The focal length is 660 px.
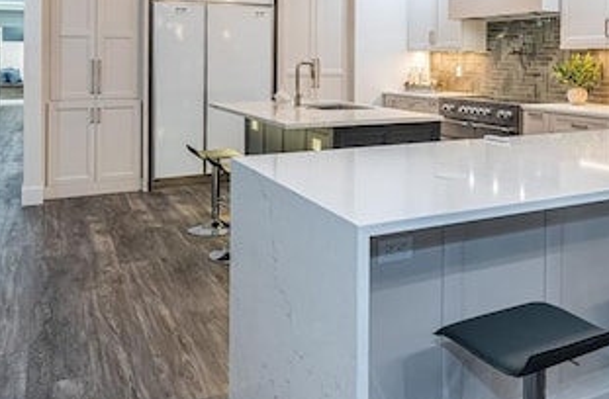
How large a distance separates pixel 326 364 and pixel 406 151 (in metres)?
0.96

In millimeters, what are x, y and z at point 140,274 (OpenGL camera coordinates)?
(-926, -417, -4081)

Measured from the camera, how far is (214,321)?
334cm

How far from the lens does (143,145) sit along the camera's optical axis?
6537 mm

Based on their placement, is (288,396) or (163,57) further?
(163,57)

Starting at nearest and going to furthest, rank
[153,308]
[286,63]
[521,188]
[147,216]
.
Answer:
[521,188] → [153,308] → [147,216] → [286,63]

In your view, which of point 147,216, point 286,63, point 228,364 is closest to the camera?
point 228,364

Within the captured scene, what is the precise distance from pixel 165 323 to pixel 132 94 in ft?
11.9

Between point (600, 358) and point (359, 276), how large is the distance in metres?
1.28

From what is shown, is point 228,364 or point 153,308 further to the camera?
point 153,308

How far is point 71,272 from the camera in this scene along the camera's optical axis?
4139mm

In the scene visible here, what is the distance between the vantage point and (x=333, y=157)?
2269mm

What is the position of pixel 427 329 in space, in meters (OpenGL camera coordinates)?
(0.36, -0.37, -1.90)

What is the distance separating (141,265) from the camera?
14.0 feet

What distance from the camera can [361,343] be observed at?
1.45 metres

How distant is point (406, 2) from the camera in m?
7.01

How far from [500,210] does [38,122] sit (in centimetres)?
541

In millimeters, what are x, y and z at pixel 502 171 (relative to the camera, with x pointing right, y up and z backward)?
(591, 83, -1918)

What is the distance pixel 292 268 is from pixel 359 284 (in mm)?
418

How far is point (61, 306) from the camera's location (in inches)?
142

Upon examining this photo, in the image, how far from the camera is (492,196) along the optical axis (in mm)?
1569

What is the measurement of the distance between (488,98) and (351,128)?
90.4 inches

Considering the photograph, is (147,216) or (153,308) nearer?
(153,308)
